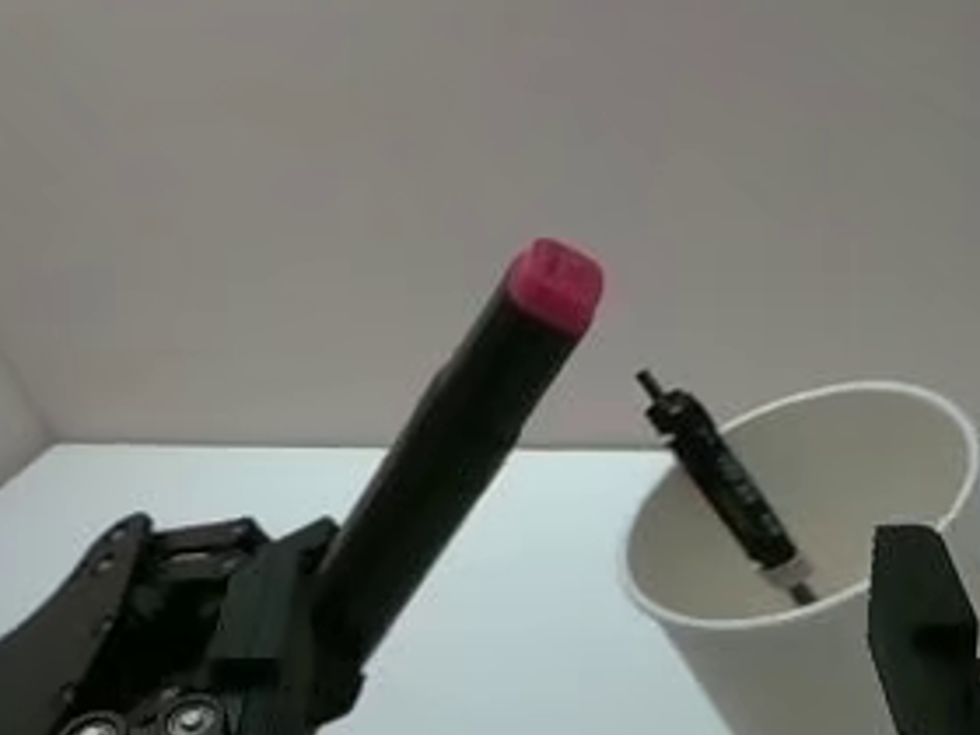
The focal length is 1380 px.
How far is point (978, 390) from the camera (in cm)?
49.2
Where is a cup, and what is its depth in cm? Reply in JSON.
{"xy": [838, 645], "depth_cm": 28.0}
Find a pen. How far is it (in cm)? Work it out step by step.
Pixel: (460, 407)
Endpoints: (406, 425), (492, 480)
Size in pixels = √((492 − 406)² + (480 − 425)²) = 102 px
Actual size ≈ 1.5 cm
Depth = focal length × actual size ÷ size in pixels = 1380 × 1.5 ÷ 102 = 20.3 cm
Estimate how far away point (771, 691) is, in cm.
29.1
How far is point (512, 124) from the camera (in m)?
0.542
